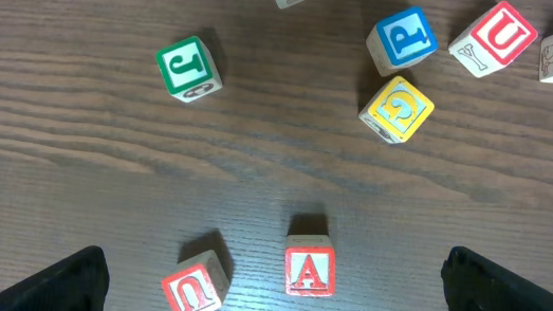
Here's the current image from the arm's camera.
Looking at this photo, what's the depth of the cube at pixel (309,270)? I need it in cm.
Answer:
21.0
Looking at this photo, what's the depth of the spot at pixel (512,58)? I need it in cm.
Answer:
20.4
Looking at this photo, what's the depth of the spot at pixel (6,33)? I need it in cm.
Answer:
24.8
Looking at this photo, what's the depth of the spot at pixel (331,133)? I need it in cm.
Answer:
23.9
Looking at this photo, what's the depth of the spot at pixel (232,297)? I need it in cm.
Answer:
24.3
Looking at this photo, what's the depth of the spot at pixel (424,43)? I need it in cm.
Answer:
20.6
